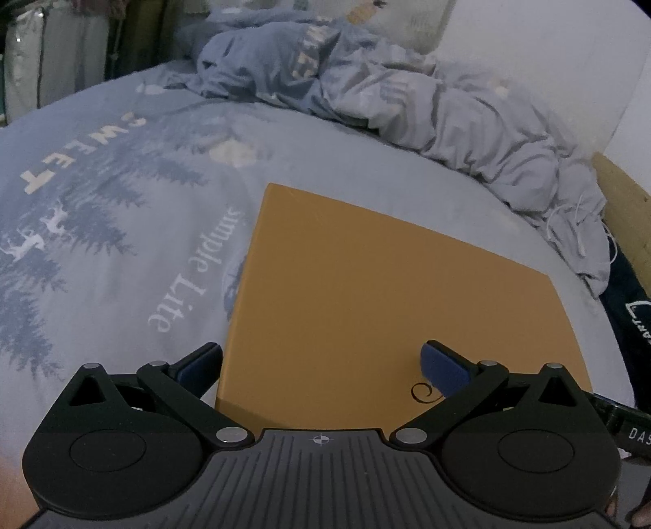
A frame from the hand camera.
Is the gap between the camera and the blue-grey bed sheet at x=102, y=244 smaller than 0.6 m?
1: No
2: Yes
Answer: 2
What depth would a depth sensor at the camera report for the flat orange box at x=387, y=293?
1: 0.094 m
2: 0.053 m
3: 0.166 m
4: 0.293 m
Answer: 3
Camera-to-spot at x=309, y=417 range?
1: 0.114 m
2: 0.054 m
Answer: 1
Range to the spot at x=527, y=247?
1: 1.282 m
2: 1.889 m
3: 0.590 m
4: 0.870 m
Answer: 3
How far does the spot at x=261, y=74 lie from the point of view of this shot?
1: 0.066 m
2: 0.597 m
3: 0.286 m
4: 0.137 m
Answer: 2
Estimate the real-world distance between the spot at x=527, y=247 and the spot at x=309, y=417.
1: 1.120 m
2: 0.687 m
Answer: 2
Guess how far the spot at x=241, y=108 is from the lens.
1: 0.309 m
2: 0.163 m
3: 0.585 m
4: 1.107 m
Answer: 3
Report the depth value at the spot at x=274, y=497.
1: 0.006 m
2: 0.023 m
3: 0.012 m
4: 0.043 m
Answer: 4
